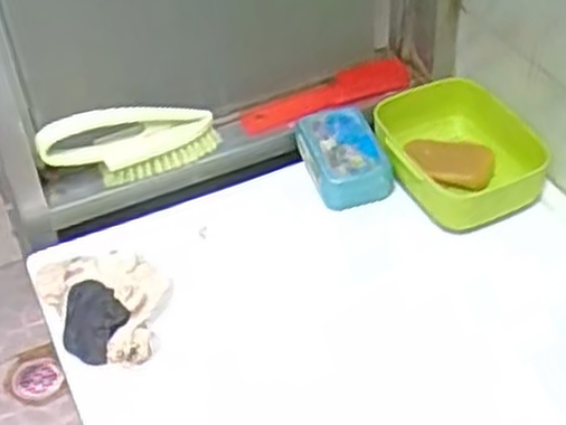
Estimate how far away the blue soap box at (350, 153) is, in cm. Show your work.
Edges: (322, 110), (365, 204)
True size ≈ 10.1 cm
Size in the image = sqrt((365 - 322)^2 + (204 - 110)^2) = 103 px
Focal length ≈ 870 px
Distance = focal length * true size / size in the image = 870 * 10.1 / 103 = 85.3 cm
